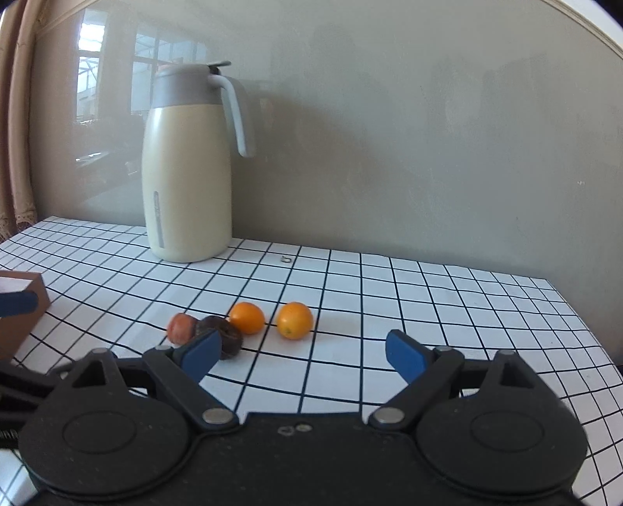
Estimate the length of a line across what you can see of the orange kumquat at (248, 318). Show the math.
Actual size ≈ 3.5 cm
Endpoints: (233, 306), (262, 330)
Size in the image = sqrt((262 - 233)^2 + (330 - 306)^2) = 38 px
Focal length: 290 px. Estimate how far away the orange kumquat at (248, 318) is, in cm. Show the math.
Distance from the camera = focal length * actual size / size in the image = 290 * 3.5 / 38 = 26.7 cm
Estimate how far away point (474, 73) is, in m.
0.320
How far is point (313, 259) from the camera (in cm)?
42.8
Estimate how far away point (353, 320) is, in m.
0.308
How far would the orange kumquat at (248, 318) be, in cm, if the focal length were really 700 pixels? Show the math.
Distance from the camera = focal length * actual size / size in the image = 700 * 3.5 / 38 = 64.5 cm
